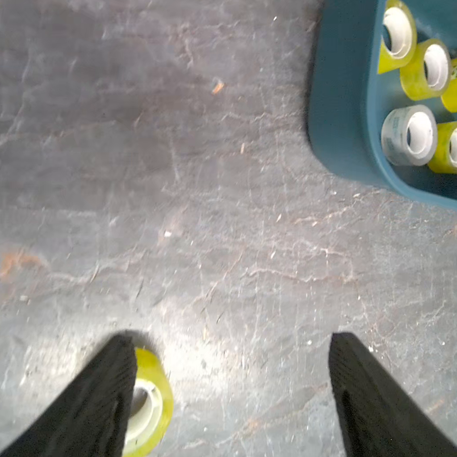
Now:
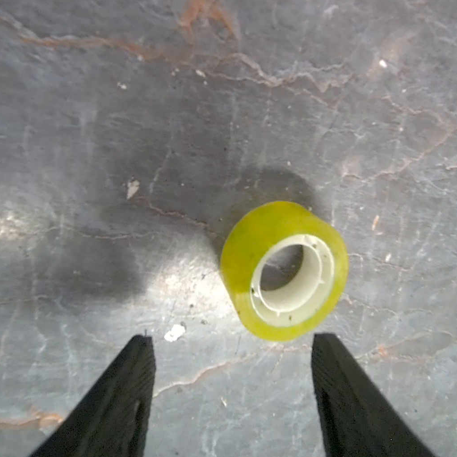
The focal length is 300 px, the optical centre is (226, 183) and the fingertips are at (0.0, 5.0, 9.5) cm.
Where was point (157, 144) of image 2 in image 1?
[1, 355]
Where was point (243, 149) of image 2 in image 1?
[73, 330]
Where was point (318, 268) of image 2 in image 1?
[151, 399]
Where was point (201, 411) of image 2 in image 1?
out of view
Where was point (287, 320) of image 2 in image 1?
[133, 444]
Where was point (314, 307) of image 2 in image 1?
[152, 429]
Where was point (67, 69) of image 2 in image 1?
out of view
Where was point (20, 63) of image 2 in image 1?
out of view
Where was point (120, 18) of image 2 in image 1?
out of view
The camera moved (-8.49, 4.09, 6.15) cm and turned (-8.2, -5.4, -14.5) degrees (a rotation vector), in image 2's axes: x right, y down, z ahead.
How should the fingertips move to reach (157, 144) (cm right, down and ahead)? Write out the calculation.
Same point in image 1: (1, 355)
Lens distortion: small
Corrected for the turn = (1, 355) rotated by (8.2, 5.4, 14.5) degrees = (26, 244)
Shift in x = 26 − 157 = -131 px
Pixels from centre = 26 − 226 = -200 px
Depth = (focal length × move right − pixels from centre × move ahead) / shift = (300 × (-8.49) − (-200) × 6.15) / (-131) = (-2547 − (-1230)) / (-131) = -1317 / (-131) = 10.1 cm
Right of the camera = (x − centre x) × depth / focal length = (157 − 226) × 10.1 / 300 = -2.3 cm
Down from the camera = (y − centre y) × depth / focal length = (144 − 183) × 10.1 / 300 = -1.3 cm
From the fingertips = (right, down, depth) − fingertips = (-2.3, -1.3, 10.1) − (0.0, 5.0, 9.5) = (-2.3, -6.3, 0.6) cm
Would the fingertips close on that exact spot? no
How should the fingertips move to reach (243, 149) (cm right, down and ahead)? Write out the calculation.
Same point in image 1: (73, 330)
Lens distortion: small
Corrected for the turn = (73, 330) rotated by (8.2, 5.4, 14.5) degrees = (90, 240)
Shift in x = 90 − 243 = -153 px
Pixels from centre = 90 − 226 = -136 px
Depth = (focal length × move right − pixels from centre × move ahead) / shift = (300 × (-8.49) − (-136) × 6.15) / (-153) = (-2547 − (-836.4)) / (-153) = -1710.6 / (-153) = 11.2 cm
Right of the camera = (x − centre x) × depth / focal length = (243 − 226) × 11.2 / 300 = 0.6 cm
Down from the camera = (y − centre y) × depth / focal length = (149 − 183) × 11.2 / 300 = -1.3 cm
From the fingertips = (right, down, depth) − fingertips = (0.6, -1.3, 11.2) − (0.0, 5.0, 9.5) = (0.6, -6.3, 1.7) cm
Would the fingertips close on that exact spot? no
